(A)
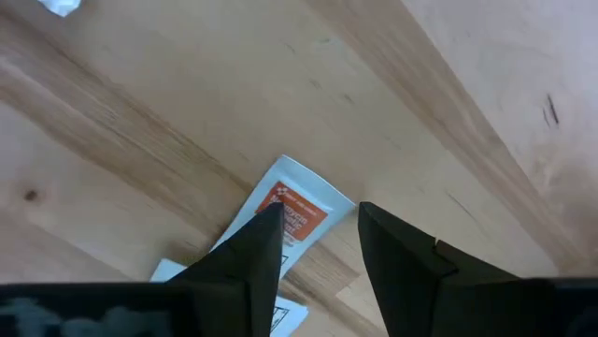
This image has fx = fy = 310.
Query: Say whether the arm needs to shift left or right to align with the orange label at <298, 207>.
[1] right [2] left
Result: 2
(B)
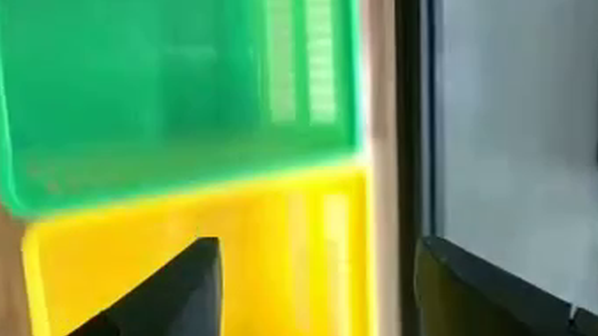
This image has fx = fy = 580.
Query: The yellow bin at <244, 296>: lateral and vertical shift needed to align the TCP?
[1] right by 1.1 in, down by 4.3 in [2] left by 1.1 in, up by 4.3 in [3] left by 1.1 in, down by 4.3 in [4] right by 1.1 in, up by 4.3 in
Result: 3
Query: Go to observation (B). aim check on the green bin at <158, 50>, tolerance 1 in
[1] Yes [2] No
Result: 2
